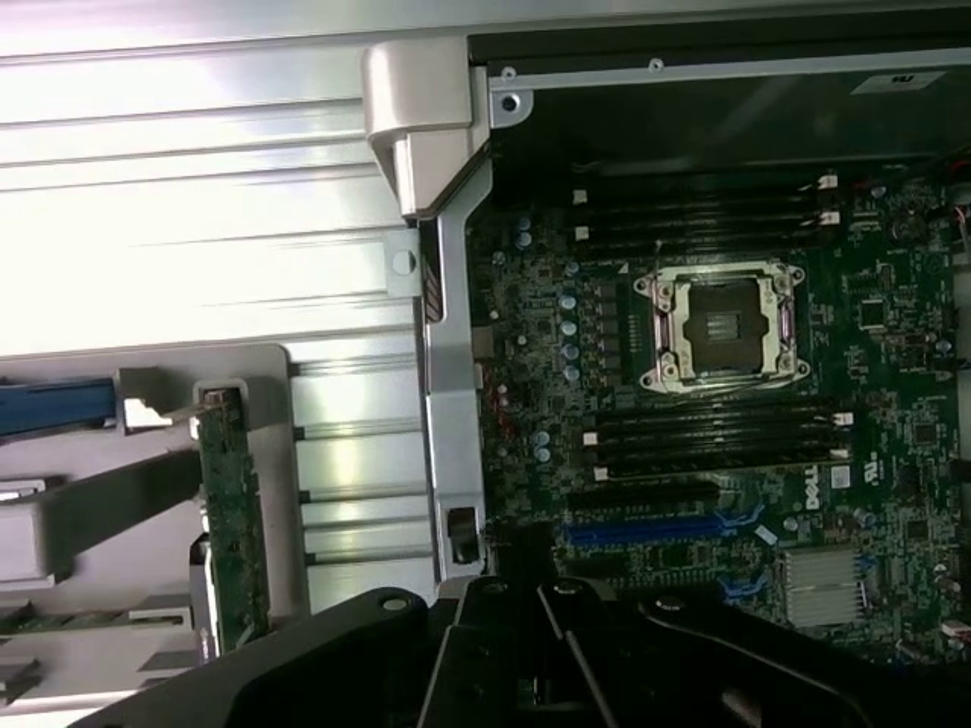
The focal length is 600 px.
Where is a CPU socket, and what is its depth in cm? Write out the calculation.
Pixel: (722, 314)
Edge pixels: (654, 331), (793, 322)
Span in pixels = √((793 - 654)² + (331 - 322)²) = 139 px
Real span ≈ 8.3 cm
Distance from the camera = focal length · real span / span in pixels = 600 · 8.3 / 139 = 35.8 cm
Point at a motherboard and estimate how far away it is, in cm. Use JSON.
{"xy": [716, 360], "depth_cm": 34.8}
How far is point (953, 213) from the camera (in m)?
0.338
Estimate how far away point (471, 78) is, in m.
0.199
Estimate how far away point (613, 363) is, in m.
0.343
